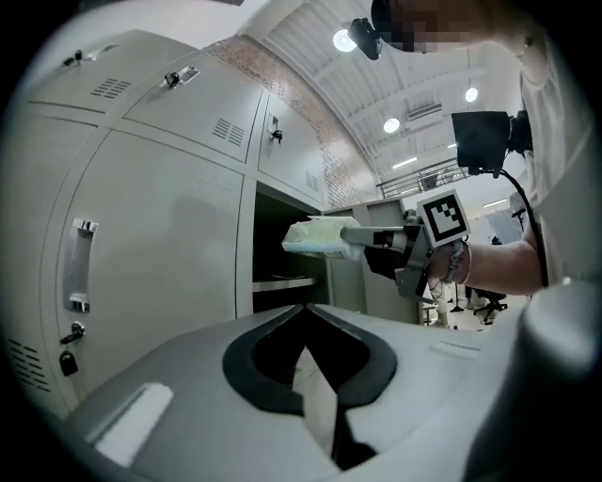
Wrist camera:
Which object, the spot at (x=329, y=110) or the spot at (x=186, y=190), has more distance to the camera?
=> The spot at (x=329, y=110).
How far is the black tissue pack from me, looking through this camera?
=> Black tissue pack not visible.
